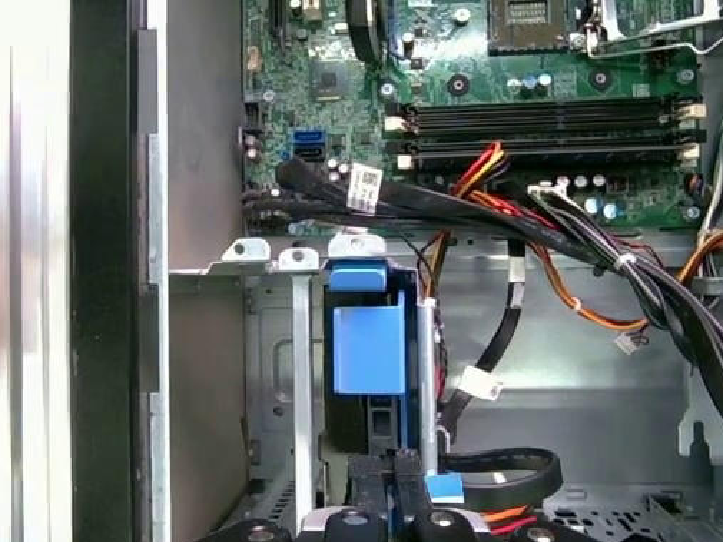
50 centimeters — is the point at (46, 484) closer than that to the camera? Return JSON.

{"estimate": true}

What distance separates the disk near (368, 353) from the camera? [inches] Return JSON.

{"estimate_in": 6.7}

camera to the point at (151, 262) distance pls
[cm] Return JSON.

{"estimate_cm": 16.6}

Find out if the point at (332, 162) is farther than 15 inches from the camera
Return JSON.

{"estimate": false}

